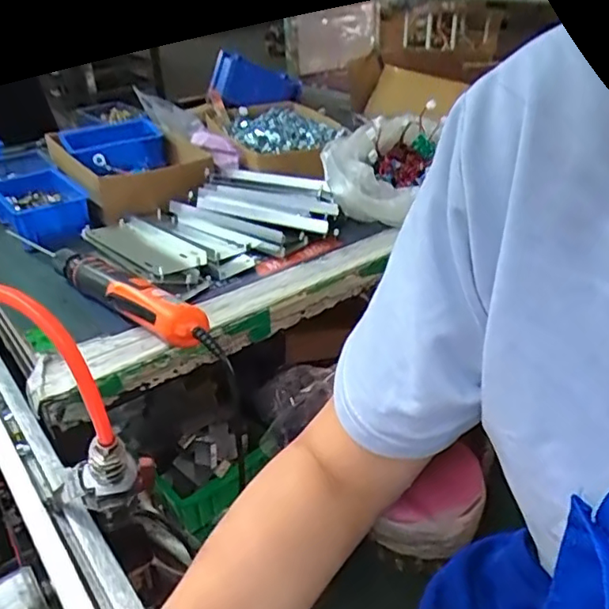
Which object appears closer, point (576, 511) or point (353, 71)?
point (576, 511)

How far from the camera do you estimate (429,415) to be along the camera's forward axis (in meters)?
0.29

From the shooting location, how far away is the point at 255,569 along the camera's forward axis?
30.0 cm

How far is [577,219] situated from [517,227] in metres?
0.02

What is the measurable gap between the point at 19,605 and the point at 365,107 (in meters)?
1.25

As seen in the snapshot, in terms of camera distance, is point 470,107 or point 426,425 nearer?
point 470,107

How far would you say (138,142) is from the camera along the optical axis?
38.84 inches

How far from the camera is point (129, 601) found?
1.211 ft

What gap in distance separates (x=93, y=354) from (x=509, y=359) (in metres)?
0.43

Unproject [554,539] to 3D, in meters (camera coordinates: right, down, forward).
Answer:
(0.113, 0.106, 0.262)

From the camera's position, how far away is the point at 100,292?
0.63 metres

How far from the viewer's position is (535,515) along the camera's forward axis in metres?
0.27

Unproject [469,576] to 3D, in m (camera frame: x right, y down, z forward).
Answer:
(0.125, 0.207, 0.440)

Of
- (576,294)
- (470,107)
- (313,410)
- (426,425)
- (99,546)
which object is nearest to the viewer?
(576,294)

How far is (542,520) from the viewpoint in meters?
0.26

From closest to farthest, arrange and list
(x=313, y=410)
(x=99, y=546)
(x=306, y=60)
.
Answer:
(x=99, y=546)
(x=313, y=410)
(x=306, y=60)

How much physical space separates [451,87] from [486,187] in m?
1.09

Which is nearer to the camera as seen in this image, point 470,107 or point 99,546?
point 470,107

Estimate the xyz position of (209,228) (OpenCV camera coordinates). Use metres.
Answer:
(-0.123, -0.098, 0.746)

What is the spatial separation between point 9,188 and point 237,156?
340 millimetres

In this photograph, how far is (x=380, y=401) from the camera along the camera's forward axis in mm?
304

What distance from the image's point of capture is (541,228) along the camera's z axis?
21.1 centimetres

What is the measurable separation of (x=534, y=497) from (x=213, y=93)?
95.7 cm
